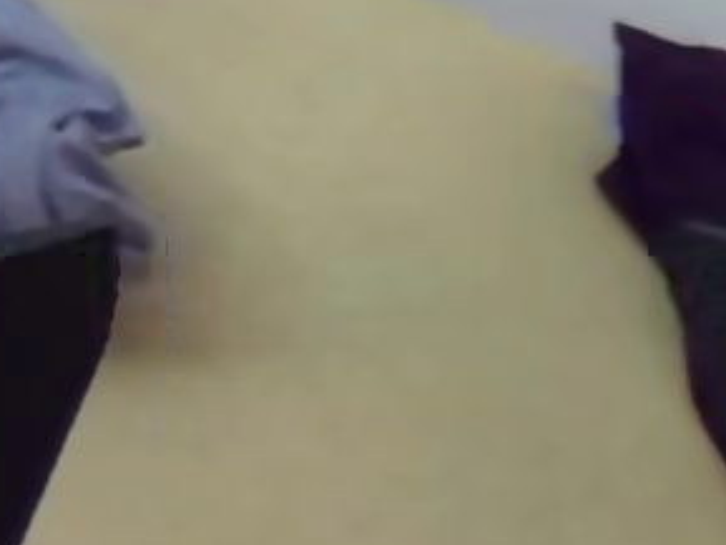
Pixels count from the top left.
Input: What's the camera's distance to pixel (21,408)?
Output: approximately 8.6 centimetres
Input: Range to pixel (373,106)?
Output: approximately 44.9 centimetres
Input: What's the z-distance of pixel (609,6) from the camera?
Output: approximately 59.3 centimetres
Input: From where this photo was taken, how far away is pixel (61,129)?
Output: approximately 26.3 centimetres
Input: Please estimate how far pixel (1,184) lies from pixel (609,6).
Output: approximately 47.9 centimetres
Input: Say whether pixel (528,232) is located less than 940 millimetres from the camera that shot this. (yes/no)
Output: yes
